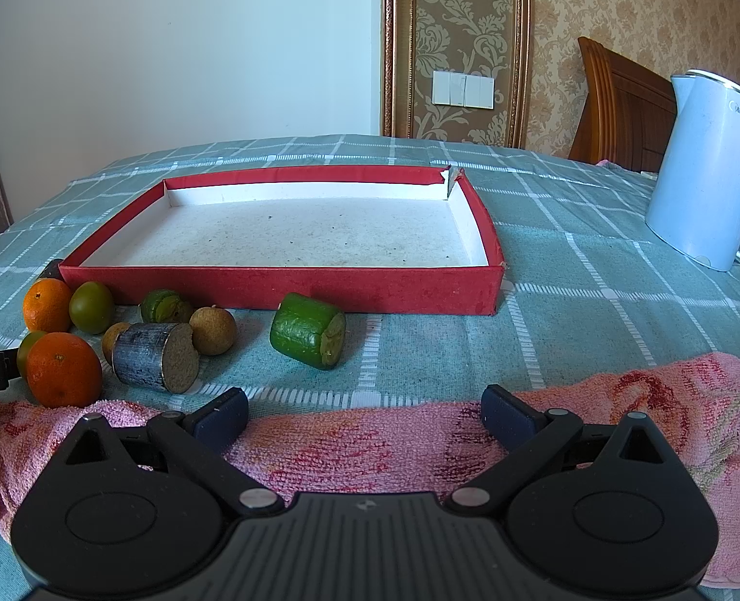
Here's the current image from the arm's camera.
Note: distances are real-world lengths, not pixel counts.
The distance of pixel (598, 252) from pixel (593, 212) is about twelve centimetres.
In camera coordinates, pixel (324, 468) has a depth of twelve centimetres.
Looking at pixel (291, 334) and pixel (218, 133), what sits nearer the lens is pixel (291, 334).
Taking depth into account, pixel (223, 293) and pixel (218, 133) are seventy-seven centimetres apart.
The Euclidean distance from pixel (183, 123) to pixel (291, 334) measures eighty-five centimetres.
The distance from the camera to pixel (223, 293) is nineteen centimetres.
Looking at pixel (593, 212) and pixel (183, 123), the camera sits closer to pixel (593, 212).
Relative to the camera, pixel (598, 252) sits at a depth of twenty-eight centimetres.
